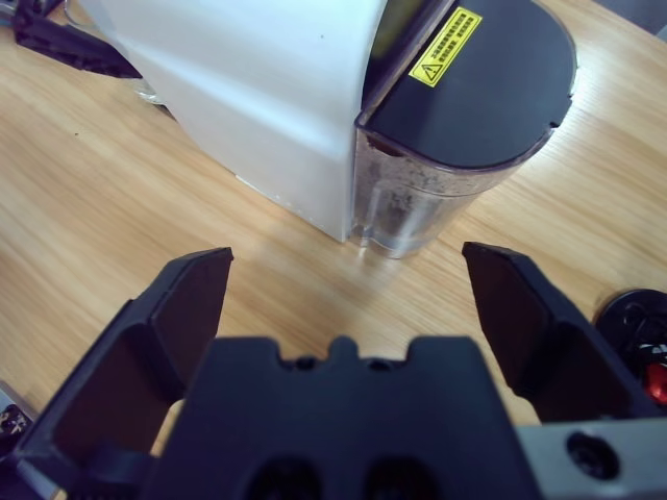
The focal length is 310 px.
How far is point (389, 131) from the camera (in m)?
0.124
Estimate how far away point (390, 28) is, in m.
0.132
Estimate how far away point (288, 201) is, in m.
0.268
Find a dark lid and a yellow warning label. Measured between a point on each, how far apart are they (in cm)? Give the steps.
Dark lid: at (501, 94), depth ~ 12.8 cm
Yellow warning label: at (464, 21), depth ~ 13.6 cm
Difference in the image plane ~ 3.9 cm
Depth difference = 13.6 - 12.8 = 0.8 cm
Straight-line distance = sqrt(difference in the image plane**2 + depth difference**2) = sqrt(3.9**2 + 0.8**2) = 4.0 cm
